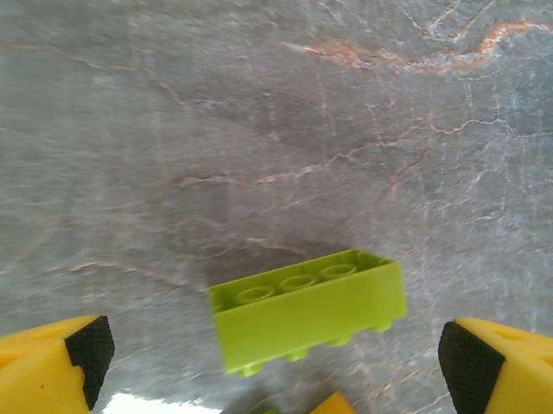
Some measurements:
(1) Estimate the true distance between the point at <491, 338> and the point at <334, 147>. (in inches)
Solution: 3.5 inches
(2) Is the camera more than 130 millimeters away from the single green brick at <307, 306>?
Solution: no
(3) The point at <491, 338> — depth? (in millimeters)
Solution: 76 millimeters
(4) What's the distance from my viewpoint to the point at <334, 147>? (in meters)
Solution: 0.141 meters
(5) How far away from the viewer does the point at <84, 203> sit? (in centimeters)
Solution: 11.9 centimeters
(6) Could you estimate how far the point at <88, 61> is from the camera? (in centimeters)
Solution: 11.8 centimeters
